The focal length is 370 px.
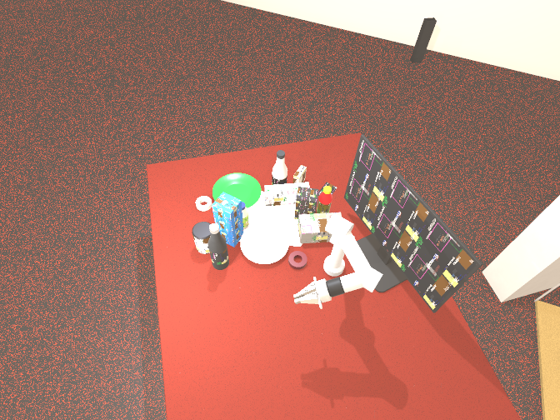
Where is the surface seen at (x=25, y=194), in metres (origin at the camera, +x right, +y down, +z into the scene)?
(-1.486, -0.090, 2.271)

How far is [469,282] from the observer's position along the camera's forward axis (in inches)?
79.30

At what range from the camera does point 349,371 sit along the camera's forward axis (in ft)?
3.80

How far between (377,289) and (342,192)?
0.46 metres

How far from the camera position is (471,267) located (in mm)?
956

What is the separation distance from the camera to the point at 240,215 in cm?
132.2

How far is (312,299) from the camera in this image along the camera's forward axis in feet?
3.29

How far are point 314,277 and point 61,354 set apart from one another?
1.36 meters

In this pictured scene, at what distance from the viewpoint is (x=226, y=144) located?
2.58m

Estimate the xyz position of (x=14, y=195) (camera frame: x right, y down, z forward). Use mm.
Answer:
(-1542, -85, 2265)

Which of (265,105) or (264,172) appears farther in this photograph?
(265,105)

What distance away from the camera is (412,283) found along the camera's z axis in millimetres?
1233

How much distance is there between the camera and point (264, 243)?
1.42 m

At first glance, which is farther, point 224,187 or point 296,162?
point 296,162

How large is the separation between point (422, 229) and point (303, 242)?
18.61 inches

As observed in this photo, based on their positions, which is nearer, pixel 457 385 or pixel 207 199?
pixel 457 385

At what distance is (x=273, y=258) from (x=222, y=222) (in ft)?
0.76
